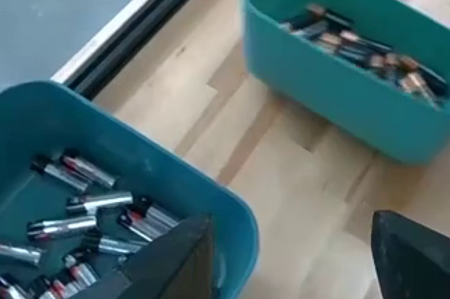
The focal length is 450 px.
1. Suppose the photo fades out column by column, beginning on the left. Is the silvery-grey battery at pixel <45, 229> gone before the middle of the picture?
yes
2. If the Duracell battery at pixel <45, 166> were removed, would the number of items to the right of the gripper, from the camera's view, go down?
no
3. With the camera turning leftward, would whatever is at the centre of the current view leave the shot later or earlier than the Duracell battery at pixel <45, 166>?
earlier
